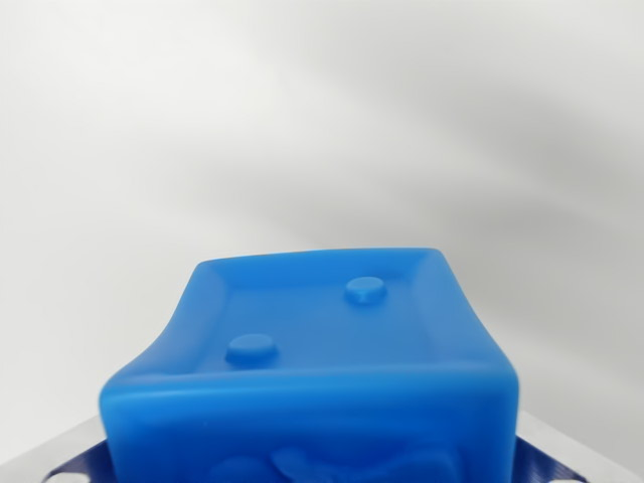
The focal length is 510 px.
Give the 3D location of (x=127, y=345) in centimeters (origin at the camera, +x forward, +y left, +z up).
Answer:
(30.2, 12.0, -6.1)

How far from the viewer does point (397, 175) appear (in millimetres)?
273

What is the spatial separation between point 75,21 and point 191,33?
5.7 centimetres

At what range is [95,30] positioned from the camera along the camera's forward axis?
0.253 metres

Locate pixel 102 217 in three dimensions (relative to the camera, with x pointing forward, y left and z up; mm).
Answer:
(280, 125, 14)

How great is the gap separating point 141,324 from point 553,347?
0.795 ft

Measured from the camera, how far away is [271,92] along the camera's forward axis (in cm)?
26.1

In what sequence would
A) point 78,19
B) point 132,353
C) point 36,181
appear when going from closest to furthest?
point 78,19
point 36,181
point 132,353

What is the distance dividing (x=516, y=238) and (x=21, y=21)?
0.914 ft

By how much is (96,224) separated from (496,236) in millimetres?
221

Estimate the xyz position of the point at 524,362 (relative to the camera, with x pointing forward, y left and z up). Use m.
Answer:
(0.305, -0.116, -0.071)

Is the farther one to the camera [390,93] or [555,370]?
[555,370]

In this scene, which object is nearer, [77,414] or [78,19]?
[78,19]

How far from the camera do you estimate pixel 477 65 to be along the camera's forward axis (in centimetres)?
25.8

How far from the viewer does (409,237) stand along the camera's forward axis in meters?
0.283

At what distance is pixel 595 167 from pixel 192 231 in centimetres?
22.0

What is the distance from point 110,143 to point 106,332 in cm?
11.0

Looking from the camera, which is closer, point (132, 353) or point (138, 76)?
point (138, 76)

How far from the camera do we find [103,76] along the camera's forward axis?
0.259 meters

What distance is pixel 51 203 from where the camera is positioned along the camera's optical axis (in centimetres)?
27.8

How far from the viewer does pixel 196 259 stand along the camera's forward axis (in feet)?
0.941

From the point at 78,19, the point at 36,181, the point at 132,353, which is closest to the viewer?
the point at 78,19

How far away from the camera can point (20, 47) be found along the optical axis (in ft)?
0.838
